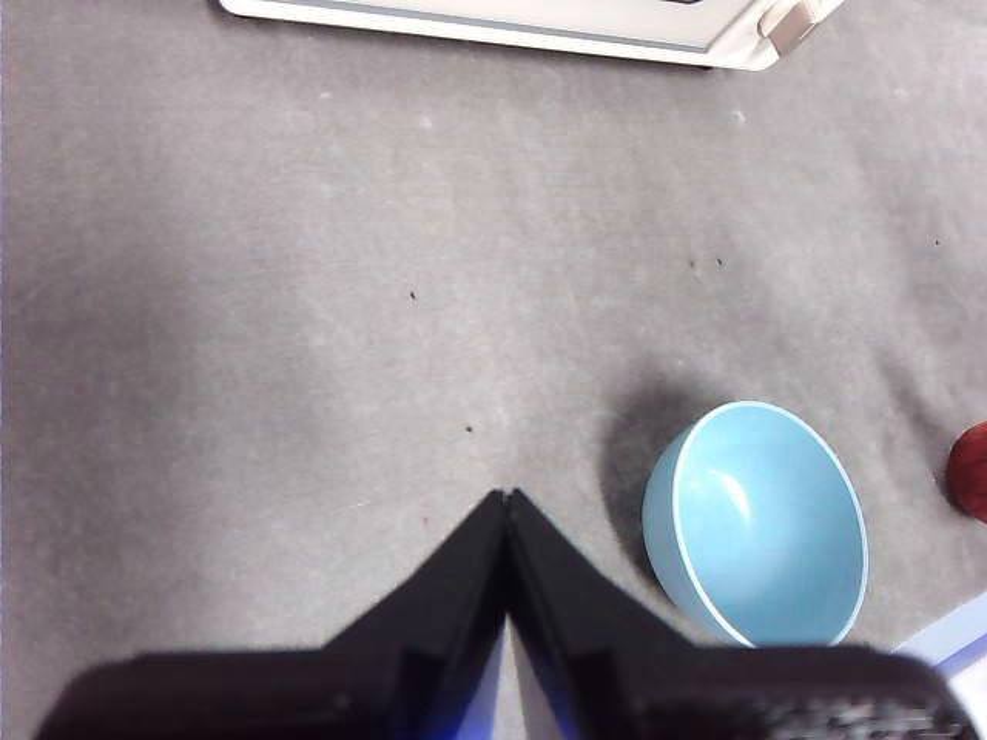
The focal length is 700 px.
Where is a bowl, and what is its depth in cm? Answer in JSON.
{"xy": [756, 538], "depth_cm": 39.1}
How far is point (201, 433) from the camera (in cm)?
28.8
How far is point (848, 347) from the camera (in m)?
0.485
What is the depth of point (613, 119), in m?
0.452
